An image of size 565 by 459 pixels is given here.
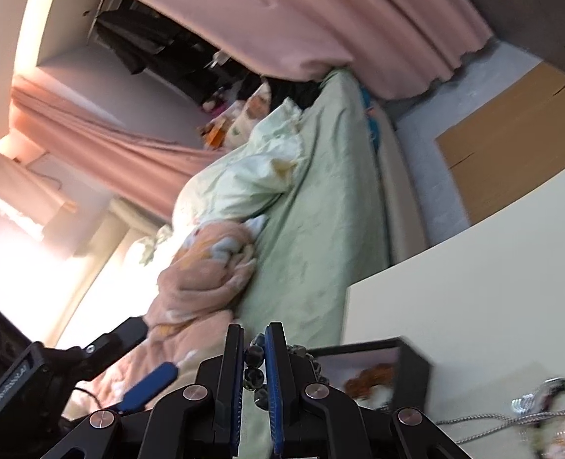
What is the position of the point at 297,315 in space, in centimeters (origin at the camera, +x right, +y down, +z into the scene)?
(2.2, 12.0, 41.2)

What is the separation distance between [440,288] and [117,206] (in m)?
2.516

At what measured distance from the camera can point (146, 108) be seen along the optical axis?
2.052m

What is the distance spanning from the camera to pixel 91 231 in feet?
6.821

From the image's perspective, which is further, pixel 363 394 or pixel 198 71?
pixel 198 71

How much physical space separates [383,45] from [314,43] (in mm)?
330

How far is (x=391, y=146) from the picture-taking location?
3.401ft

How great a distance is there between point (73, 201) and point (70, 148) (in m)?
0.451

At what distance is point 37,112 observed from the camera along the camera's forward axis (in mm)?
1662

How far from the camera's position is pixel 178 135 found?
6.926ft

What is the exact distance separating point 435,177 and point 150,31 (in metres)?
1.997

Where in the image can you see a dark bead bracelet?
[254,372]

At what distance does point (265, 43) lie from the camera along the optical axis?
3.987ft

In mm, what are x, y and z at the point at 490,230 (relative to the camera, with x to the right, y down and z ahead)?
(195, -4, 236)

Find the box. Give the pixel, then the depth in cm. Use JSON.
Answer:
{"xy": [409, 370], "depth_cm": 18.2}

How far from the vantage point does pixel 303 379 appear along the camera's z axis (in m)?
0.084

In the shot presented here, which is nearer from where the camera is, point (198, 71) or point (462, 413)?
point (462, 413)

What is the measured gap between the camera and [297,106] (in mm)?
1276
